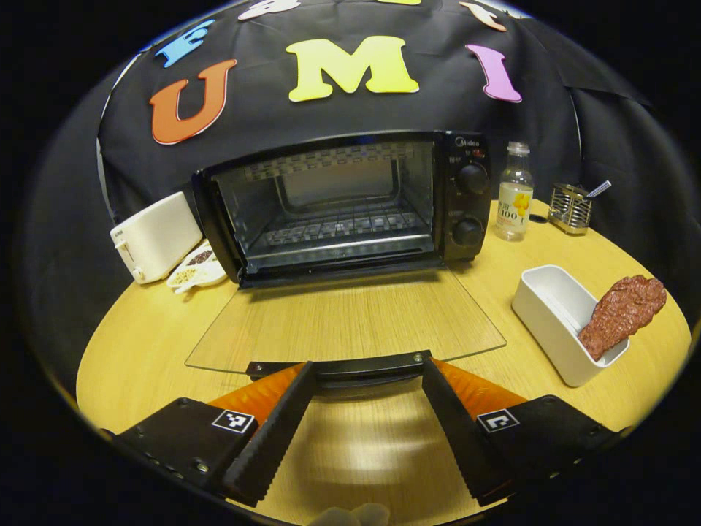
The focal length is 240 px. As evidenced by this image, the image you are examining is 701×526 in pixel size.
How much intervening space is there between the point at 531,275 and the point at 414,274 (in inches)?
5.79

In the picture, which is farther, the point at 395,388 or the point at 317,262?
the point at 317,262

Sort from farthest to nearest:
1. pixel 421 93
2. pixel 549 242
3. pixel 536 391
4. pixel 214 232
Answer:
1. pixel 421 93
2. pixel 549 242
3. pixel 214 232
4. pixel 536 391

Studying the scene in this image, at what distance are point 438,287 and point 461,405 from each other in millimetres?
195

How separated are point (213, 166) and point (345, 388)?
268 millimetres

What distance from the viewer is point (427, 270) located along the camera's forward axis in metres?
0.291

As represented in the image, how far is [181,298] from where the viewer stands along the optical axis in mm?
319

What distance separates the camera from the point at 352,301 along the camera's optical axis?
26.4 centimetres

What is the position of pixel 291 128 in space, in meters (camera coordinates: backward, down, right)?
(-0.474, -0.373, -0.153)

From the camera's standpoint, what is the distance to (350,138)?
0.191 meters

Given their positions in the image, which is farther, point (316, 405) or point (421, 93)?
point (421, 93)

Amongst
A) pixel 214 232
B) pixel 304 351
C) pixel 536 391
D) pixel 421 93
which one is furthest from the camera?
pixel 421 93

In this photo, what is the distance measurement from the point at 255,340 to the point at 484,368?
0.753ft

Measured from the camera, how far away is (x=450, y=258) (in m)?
0.266

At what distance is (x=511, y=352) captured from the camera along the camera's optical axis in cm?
16.0

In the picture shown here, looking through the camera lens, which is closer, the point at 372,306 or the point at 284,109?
the point at 372,306

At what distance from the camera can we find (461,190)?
21.2 cm

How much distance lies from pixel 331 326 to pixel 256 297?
126mm

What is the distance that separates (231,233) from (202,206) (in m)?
0.054

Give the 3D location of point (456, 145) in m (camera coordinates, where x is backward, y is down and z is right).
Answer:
(-0.186, -0.133, 0.100)

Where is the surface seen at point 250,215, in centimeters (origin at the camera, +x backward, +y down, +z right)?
(-31.1, -7.8, -14.5)

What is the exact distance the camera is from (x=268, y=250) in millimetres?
305

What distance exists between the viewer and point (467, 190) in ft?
0.686
